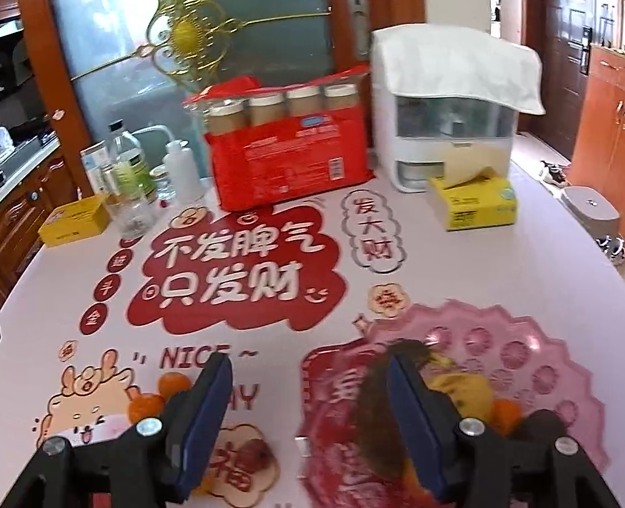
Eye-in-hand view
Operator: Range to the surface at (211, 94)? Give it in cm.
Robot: Roughly 50.5 cm from the viewpoint.
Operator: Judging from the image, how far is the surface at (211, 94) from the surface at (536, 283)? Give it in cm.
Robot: 57.9 cm or so.
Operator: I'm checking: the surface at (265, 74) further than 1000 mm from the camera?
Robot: no
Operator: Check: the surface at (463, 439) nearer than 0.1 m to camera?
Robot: yes
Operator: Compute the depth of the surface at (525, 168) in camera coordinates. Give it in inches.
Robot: The camera is 82.7 in from the surface at (525, 168).
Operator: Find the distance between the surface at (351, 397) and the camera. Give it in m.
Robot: It's about 0.278 m away.
